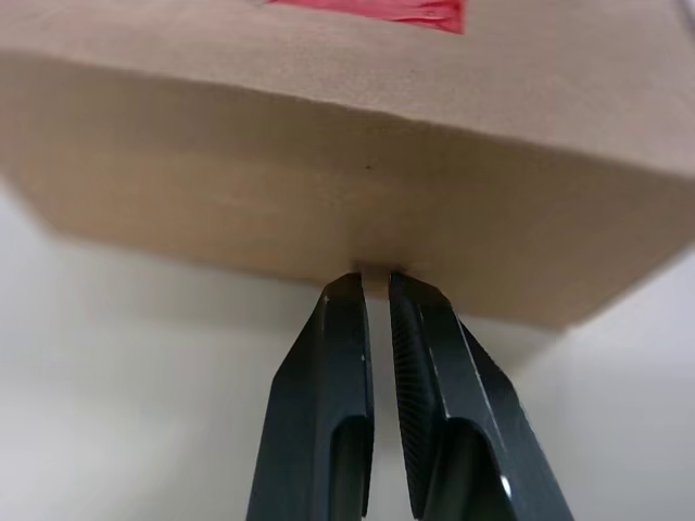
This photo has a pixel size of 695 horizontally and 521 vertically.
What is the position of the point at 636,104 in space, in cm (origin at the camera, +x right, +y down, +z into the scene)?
(4.8, -2.6, 7.0)

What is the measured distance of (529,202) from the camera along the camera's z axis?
6.9 centimetres

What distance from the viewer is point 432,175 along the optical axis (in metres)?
0.068

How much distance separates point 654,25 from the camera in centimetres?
8.5

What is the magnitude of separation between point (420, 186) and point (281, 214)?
27mm

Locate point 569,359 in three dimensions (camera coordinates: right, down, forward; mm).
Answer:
(58, 26, 111)

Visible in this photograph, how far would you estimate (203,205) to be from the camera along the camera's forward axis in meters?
0.083

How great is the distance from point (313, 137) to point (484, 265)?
4.4 cm

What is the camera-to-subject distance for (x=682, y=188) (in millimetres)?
65

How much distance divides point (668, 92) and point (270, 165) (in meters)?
0.070

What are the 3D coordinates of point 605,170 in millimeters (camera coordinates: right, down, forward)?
(39, -14, 64)

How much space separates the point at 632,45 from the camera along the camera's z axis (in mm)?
80

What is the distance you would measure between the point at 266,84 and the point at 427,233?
0.126 ft

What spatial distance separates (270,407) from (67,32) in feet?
0.213

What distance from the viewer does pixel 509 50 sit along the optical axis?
0.074 metres

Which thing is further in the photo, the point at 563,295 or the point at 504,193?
the point at 563,295

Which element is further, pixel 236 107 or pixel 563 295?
pixel 563 295

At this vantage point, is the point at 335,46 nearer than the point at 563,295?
Yes

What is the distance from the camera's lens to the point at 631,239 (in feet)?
0.249

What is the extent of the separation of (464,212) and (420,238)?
11 millimetres

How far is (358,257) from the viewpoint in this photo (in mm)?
91
